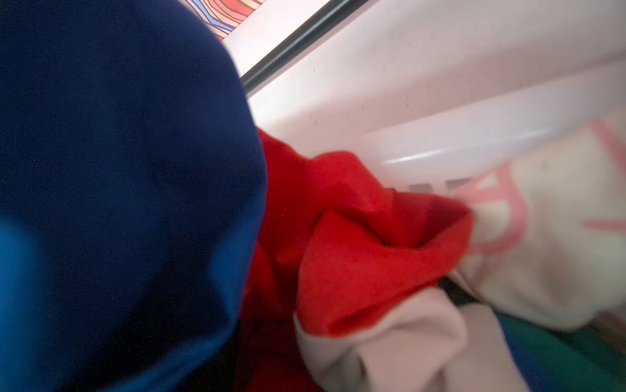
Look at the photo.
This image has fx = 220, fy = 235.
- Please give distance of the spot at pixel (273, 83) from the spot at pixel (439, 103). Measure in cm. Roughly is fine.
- around 21 cm
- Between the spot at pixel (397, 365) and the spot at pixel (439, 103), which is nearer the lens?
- the spot at pixel (397, 365)
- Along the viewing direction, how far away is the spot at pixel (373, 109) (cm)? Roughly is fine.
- around 19 cm
